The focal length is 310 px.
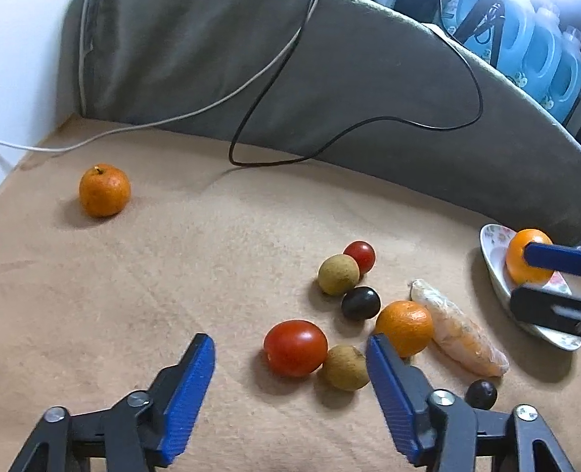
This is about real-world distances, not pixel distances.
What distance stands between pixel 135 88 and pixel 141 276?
0.221 meters

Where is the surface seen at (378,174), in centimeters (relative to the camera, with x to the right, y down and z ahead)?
(10.4, -7.4, 34.9)

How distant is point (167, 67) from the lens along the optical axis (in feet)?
0.846

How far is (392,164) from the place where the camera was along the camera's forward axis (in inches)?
13.36

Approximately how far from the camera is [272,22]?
23.5 cm

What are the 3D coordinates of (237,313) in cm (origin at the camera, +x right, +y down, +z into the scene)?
(-3.1, 4.4, 16.9)

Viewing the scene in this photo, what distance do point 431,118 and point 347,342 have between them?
0.860 ft

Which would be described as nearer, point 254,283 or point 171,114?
point 254,283

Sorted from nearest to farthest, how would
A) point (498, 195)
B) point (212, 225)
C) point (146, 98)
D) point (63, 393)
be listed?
point (63, 393), point (212, 225), point (146, 98), point (498, 195)

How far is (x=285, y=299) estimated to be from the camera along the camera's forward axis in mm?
187

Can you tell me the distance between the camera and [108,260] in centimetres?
16.7

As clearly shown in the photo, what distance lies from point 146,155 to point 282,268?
172 millimetres

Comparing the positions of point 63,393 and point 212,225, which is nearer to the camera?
point 63,393

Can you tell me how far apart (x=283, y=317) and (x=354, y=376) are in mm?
55

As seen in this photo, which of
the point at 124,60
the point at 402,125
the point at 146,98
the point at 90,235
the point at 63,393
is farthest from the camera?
the point at 402,125

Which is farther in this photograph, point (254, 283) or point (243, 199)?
point (243, 199)

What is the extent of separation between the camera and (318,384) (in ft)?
0.493

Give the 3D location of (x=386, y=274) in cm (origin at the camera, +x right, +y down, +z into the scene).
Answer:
(7.6, 3.0, 23.1)

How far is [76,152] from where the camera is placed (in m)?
0.236

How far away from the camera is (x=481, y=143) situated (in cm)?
31.0

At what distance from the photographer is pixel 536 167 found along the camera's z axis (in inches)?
12.59

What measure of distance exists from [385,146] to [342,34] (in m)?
0.135

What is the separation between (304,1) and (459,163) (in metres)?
0.258
